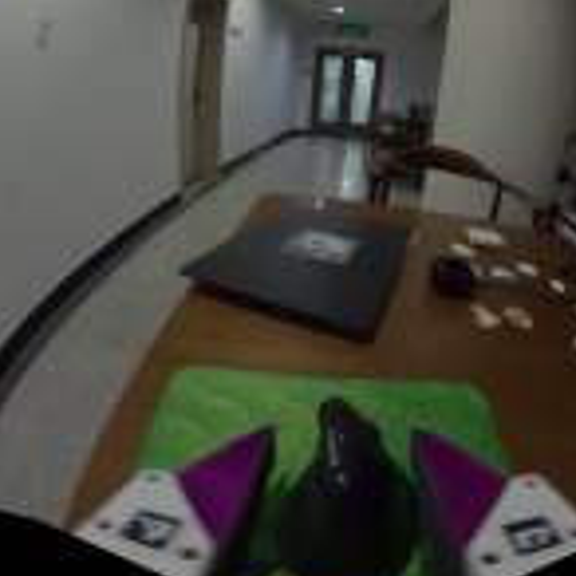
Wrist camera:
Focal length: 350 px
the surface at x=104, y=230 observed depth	75 in
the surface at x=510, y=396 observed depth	10 in
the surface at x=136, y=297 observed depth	64 in
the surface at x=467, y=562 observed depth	2 in
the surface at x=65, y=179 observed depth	57 in
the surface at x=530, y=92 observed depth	40 in
